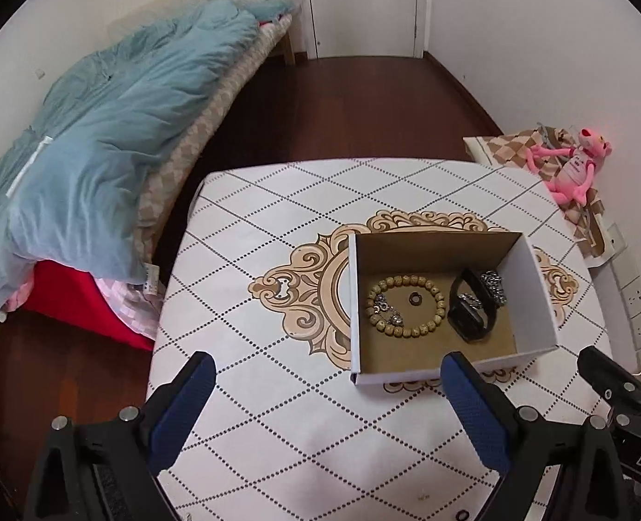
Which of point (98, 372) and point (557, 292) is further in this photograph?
point (98, 372)

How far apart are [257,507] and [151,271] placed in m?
0.37

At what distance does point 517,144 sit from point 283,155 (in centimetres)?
91.5

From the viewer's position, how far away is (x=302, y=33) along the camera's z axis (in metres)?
1.69

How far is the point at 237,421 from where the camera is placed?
0.23 meters

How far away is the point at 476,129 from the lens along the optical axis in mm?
1191

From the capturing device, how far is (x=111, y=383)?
2.244 feet

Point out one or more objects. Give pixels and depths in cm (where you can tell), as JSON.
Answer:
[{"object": "beaded bracelet", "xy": [405, 300]}, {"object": "open cardboard box", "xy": [535, 277], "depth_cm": 20.9}, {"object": "blue quilt", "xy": [93, 152]}, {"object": "black wristband", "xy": [470, 312], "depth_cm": 23.9}, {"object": "small dark ring", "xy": [462, 516]}, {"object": "white table", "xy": [278, 420], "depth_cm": 23.0}]

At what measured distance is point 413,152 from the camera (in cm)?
110.1

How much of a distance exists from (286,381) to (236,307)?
3.87 inches

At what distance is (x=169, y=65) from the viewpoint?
0.52 meters

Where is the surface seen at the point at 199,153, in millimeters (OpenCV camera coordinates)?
(-274, -243, 568)

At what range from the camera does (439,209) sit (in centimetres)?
34.3

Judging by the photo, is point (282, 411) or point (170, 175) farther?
point (170, 175)

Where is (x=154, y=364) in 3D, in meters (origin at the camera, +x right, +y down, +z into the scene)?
(-0.188, 0.115, 0.266)

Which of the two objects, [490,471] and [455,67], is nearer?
[490,471]

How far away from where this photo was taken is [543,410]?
19.5 cm

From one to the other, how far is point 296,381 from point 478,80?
1657 mm
